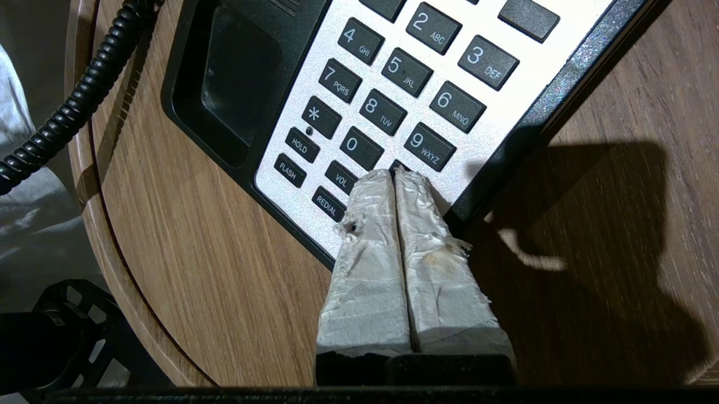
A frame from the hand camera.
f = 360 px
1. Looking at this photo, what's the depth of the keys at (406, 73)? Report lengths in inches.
4.4 inches
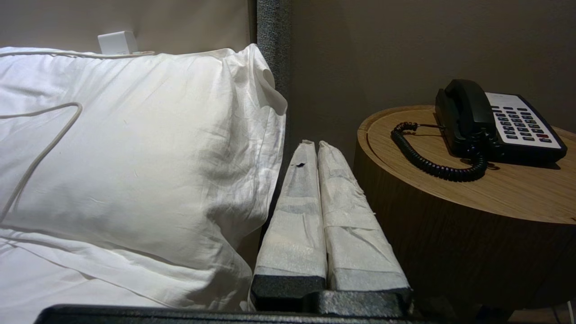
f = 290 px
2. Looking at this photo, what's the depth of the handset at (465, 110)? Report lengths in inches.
18.8 inches
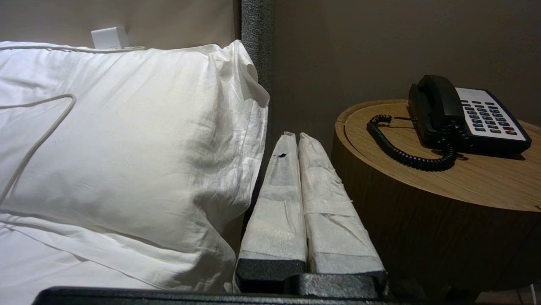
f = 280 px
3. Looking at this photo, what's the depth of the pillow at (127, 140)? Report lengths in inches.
12.6 inches
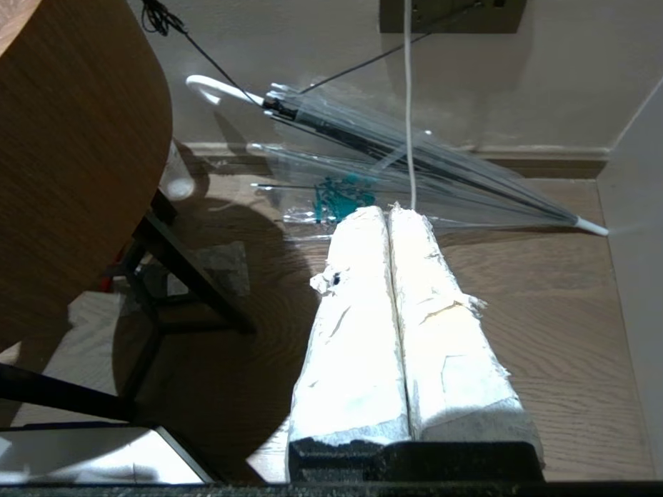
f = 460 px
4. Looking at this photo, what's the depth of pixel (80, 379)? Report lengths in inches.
29.6 inches
